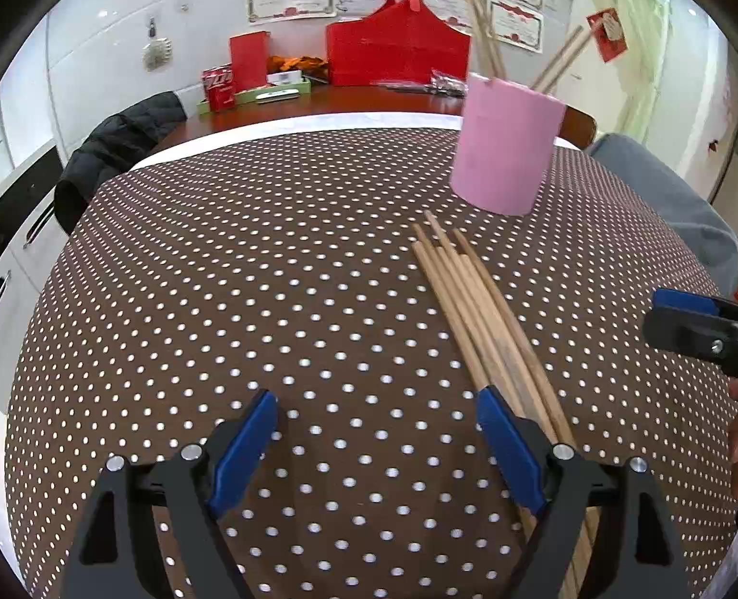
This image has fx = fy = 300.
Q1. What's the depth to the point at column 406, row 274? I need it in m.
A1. 0.168 m.

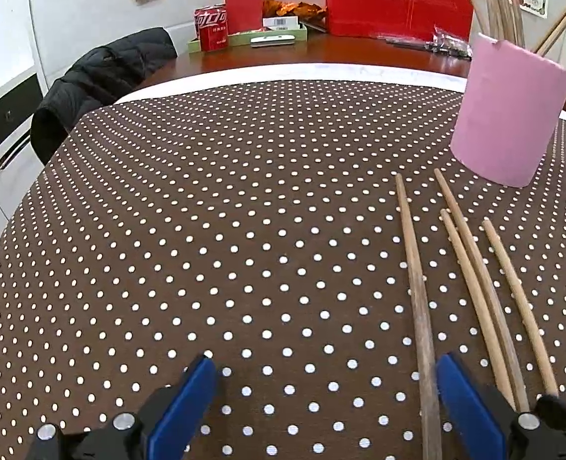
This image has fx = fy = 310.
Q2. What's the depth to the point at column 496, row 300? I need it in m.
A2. 0.118 m.

